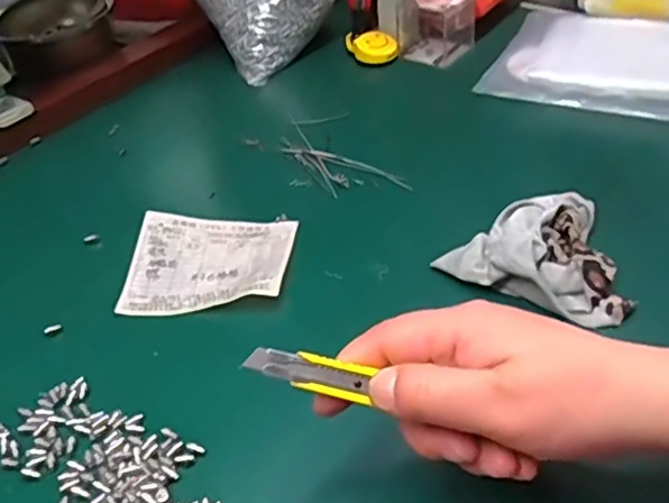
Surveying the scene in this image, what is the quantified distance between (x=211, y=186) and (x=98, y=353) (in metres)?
0.175

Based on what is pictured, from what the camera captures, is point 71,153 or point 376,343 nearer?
point 376,343

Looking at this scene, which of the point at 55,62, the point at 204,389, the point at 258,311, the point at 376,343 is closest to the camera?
the point at 376,343

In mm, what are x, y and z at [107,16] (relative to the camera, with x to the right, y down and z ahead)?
(-228, -235, 683)

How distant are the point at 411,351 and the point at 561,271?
0.521ft

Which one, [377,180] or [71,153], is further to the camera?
[71,153]

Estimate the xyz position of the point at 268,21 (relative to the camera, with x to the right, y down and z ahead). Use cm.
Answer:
(-6.4, -22.4, 66.6)

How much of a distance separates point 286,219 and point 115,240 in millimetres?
126

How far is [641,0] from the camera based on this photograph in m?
0.637

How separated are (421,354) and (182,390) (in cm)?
15.9

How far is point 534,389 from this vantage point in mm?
254

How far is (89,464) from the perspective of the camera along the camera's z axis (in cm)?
34.7

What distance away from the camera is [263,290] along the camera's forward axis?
421 millimetres

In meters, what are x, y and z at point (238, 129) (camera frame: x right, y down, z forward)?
(-0.085, -0.107, 0.601)

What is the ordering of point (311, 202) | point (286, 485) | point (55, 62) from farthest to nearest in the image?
1. point (55, 62)
2. point (311, 202)
3. point (286, 485)

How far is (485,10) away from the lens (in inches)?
26.41

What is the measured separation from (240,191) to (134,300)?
0.130 meters

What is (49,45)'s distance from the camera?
672 millimetres

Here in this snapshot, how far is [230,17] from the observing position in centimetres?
67.0

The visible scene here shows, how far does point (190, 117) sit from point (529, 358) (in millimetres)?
446

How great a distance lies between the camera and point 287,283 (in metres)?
0.433

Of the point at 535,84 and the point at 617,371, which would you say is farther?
the point at 535,84

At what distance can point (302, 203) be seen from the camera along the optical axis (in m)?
0.505
